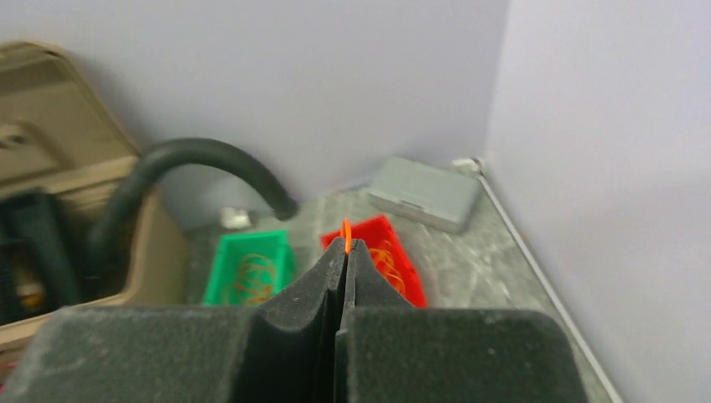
Q1. More than 1000 mm between the camera and the surface at (59, 71)? Return a boolean.
A1. False

Q2. closest to cam between the surface at (334, 179) and the surface at (50, 345)? Tell me briefly.
A2. The surface at (50, 345).

Q3. What's the depth of the surface at (312, 59) in this frame? (Unit: mm) A rough figure will do. Tell me briefly.
A3. Roughly 578 mm.

